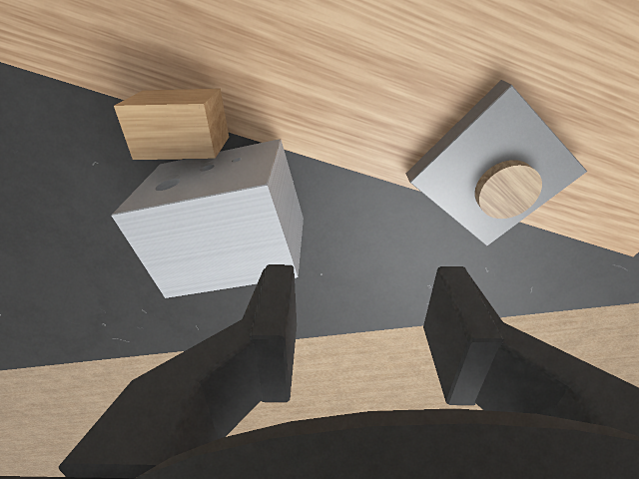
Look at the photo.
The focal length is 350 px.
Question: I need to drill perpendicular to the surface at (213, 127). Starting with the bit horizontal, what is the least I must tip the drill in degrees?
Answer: 1°

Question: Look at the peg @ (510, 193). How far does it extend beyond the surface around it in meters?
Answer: 0.007 metres

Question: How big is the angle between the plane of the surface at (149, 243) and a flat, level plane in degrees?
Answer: 0°

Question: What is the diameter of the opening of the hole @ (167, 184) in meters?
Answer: 0.013 metres

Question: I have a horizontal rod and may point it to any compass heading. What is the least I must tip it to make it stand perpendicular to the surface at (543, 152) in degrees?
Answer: 90°

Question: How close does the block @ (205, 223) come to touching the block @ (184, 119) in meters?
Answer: 0.007 metres

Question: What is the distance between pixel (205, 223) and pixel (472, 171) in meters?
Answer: 0.149 metres

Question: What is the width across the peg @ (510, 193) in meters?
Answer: 0.034 metres

